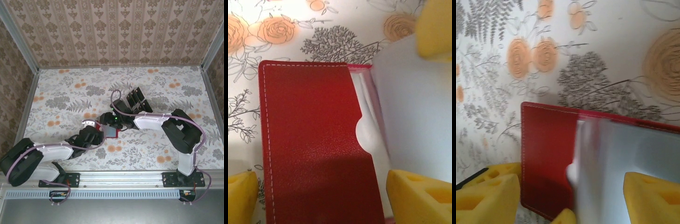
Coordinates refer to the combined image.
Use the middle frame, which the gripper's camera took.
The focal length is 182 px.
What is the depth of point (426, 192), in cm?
6.7
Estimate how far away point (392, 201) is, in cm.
8.8
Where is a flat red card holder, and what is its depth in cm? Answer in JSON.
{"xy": [313, 149], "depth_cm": 9.7}
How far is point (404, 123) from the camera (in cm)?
10.6
